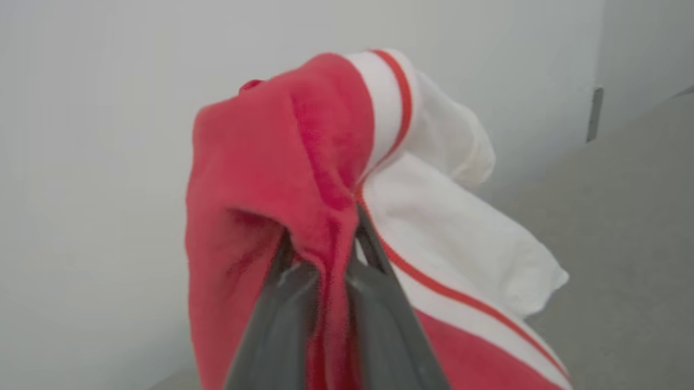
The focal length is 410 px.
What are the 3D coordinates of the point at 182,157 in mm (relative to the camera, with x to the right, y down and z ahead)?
(-195, -44, 475)

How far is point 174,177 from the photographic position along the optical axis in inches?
19.12

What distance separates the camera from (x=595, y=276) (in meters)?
0.465

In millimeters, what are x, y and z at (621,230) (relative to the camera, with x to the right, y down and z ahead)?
(330, 42, 499)

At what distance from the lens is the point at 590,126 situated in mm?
737

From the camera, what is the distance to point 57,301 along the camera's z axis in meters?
0.535

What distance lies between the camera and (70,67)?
37.3cm

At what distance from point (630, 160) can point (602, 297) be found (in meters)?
0.245

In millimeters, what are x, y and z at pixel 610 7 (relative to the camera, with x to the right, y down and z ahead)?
(400, -282, 591)

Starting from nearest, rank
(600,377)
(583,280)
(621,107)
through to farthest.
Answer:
(600,377)
(583,280)
(621,107)

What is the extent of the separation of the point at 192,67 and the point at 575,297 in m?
0.478

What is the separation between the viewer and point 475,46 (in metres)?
0.535

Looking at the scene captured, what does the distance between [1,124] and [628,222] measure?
0.707 metres

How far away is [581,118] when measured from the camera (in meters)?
0.714

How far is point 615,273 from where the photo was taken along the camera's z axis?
46.3cm

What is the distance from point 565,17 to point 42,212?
729mm

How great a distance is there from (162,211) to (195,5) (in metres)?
0.259

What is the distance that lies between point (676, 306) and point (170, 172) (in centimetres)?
56.4

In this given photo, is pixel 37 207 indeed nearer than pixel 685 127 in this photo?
Yes

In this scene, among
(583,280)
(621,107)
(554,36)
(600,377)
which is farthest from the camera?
(621,107)

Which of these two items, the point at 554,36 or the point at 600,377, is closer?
the point at 600,377

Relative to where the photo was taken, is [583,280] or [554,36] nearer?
[583,280]

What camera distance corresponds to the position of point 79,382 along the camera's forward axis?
0.640 m
